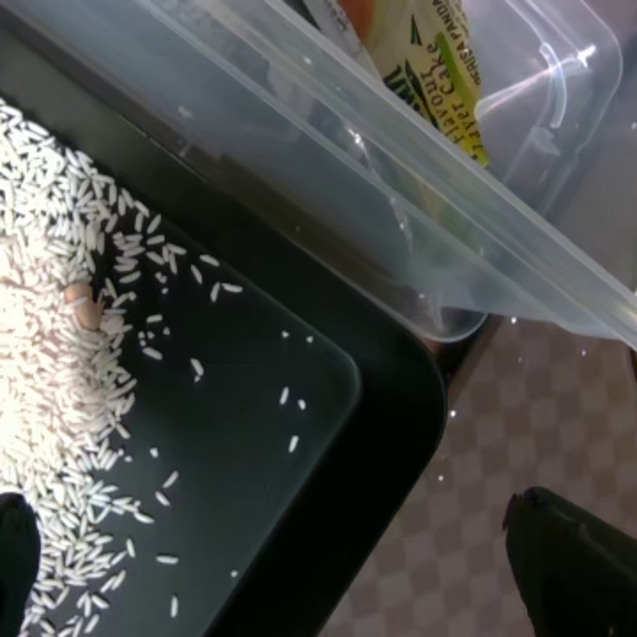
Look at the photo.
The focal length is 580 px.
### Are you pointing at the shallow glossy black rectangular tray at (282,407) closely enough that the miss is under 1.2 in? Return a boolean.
false

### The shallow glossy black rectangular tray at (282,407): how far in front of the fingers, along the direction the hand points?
3.8 in

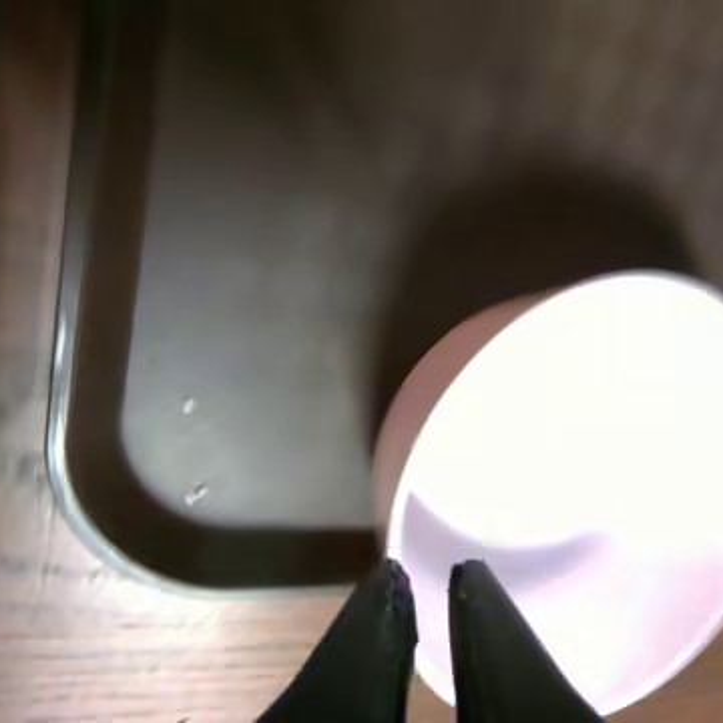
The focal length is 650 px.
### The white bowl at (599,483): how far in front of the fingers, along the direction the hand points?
4.4 in

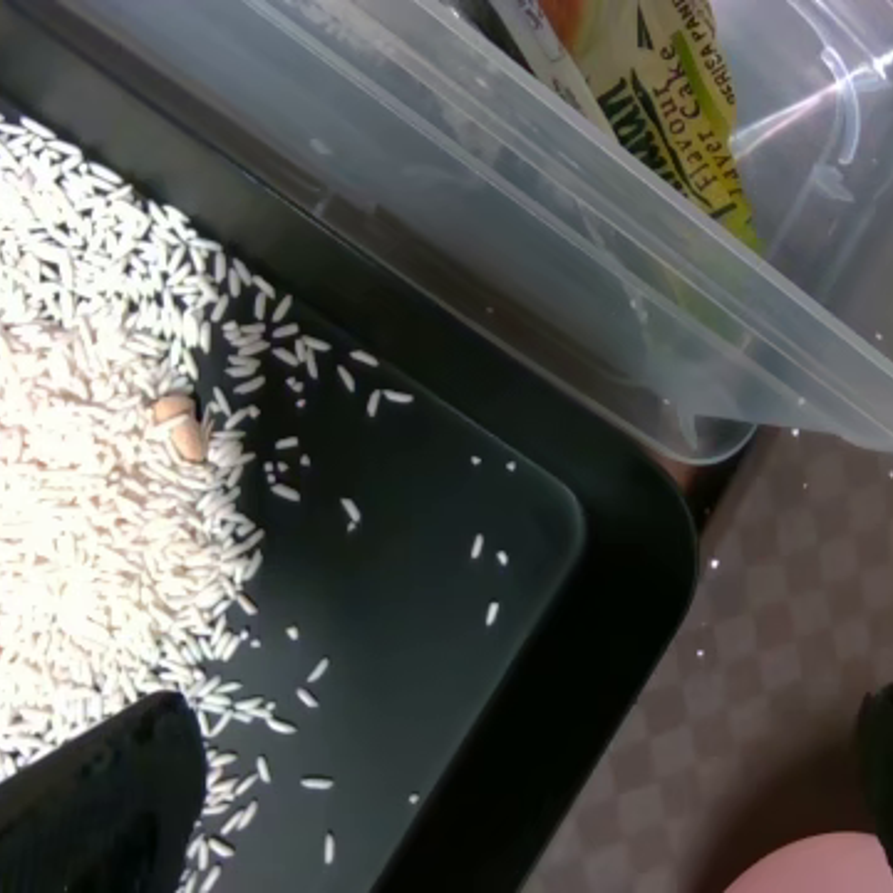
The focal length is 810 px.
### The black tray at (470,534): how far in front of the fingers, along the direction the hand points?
3.9 in

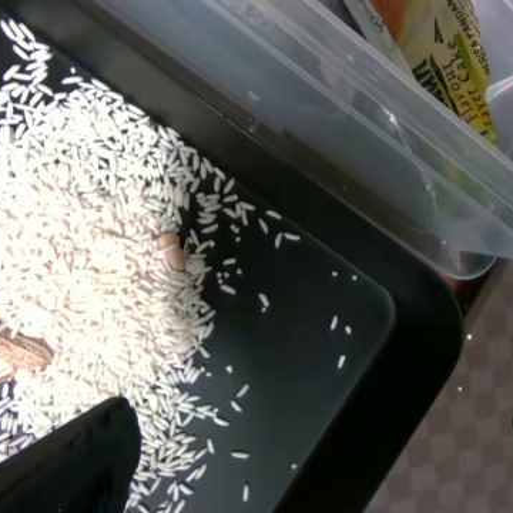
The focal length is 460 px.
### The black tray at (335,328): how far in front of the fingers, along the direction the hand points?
3.9 in

